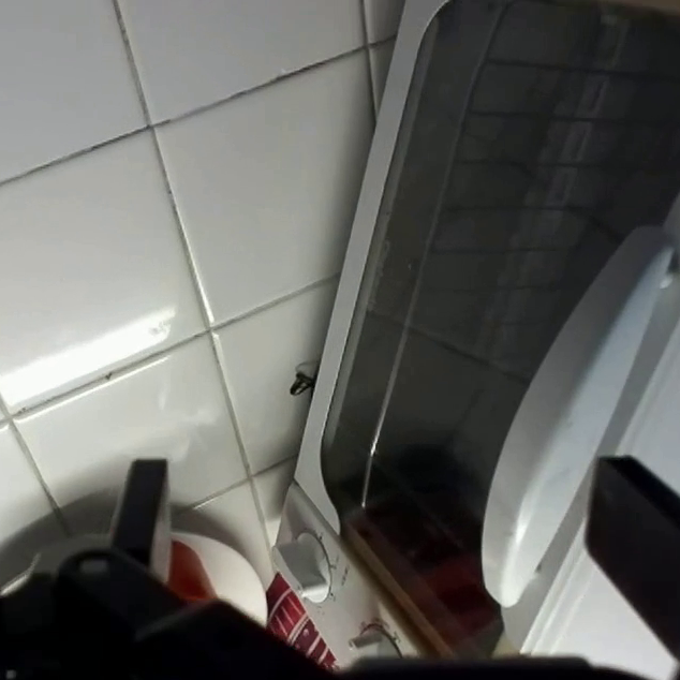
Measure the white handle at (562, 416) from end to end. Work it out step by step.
Physical span ≈ 14.1 cm
Opposite edges: (486, 587), (647, 228)
Span in the image = √((647 - 486)² + (587 - 228)²) = 393 px
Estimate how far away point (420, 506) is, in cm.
41.7
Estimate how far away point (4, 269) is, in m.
0.355
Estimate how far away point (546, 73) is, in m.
0.349
